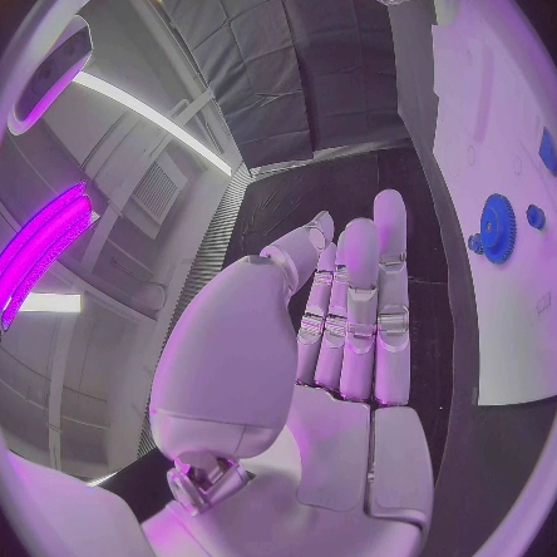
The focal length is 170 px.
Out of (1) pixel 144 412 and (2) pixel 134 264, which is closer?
(1) pixel 144 412

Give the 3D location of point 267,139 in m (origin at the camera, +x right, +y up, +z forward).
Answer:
(-0.080, 0.820, 1.112)

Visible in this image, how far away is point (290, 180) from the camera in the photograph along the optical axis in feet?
3.882

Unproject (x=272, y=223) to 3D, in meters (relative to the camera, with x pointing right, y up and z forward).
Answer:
(-0.036, 0.278, 1.067)

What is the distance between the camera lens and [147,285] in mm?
1386

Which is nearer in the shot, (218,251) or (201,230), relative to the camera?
(218,251)

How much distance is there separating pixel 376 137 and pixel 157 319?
6.768 ft

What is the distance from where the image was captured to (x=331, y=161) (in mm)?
1073

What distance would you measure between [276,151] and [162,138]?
110.1 centimetres

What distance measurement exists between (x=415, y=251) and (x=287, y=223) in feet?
2.323

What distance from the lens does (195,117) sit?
1.757 m

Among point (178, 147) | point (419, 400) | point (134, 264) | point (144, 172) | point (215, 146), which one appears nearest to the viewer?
point (419, 400)

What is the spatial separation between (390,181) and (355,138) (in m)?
0.372

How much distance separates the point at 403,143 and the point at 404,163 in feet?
0.595

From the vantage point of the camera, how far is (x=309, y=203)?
1.001m

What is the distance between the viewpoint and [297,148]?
1.115 metres

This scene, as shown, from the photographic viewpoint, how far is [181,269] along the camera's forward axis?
4.693 ft

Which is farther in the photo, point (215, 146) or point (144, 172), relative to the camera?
point (215, 146)

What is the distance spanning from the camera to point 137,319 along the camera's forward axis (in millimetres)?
1204

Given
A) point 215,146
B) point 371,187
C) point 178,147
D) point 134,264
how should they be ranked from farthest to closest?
point 215,146 > point 178,147 > point 134,264 > point 371,187

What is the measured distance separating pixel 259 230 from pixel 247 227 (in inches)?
4.51

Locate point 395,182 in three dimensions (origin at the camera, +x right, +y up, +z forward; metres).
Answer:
(0.673, 0.450, 0.794)

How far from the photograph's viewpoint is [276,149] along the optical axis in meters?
1.166
